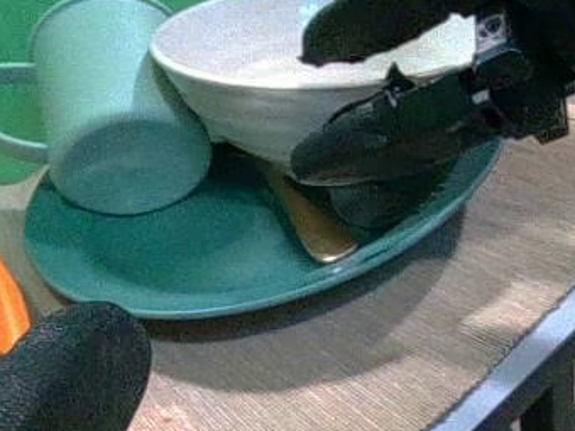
Is it pixel 257,367 or pixel 87,87 that's farther from the camera?
Answer:
pixel 87,87
Is pixel 386,308 less than 610 millimetres out from the lens?
Answer:
yes
which one is more distant pixel 119,112 or pixel 7,237
Answer:
pixel 7,237
Under 400 millimetres from the camera, pixel 322,261?
Answer:
yes
I want to know how far pixel 134,193 is from the camera.
Answer:
320 millimetres
Tell me how far it is between pixel 119,112 and pixel 134,193.
Answer:
46 millimetres
